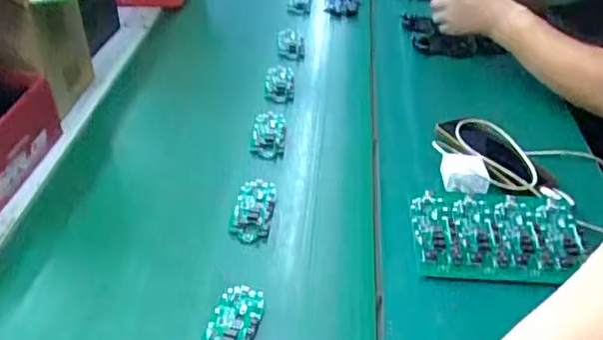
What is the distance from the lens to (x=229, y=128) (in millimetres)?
818

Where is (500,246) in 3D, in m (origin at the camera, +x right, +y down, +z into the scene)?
(0.215, 0.083, 0.624)

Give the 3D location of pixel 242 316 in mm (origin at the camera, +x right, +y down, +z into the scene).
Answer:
(-56, 139, 549)

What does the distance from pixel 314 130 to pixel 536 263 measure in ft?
1.074

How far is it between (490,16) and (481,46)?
0.286 feet

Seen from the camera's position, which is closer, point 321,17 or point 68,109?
point 68,109

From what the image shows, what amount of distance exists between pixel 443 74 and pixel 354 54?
0.486 feet

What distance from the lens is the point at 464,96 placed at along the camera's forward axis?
0.973 m

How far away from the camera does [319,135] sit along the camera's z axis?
0.794 m

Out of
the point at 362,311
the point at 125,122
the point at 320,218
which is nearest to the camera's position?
the point at 362,311

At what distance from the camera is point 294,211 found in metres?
0.678

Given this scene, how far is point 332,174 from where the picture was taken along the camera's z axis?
2.440 feet

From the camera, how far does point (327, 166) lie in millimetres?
754

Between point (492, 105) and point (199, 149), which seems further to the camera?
point (492, 105)

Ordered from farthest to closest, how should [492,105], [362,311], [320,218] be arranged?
1. [492,105]
2. [320,218]
3. [362,311]

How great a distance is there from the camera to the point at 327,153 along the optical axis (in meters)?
0.781

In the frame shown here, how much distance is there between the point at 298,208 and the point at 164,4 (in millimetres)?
498

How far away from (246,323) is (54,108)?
1.214 feet

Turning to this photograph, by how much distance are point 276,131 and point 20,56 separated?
0.316m

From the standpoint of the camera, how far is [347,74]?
935 millimetres

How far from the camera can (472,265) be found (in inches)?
23.88

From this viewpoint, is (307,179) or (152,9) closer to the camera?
(307,179)

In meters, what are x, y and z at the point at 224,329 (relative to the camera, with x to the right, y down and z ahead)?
(-0.072, 0.148, 0.537)
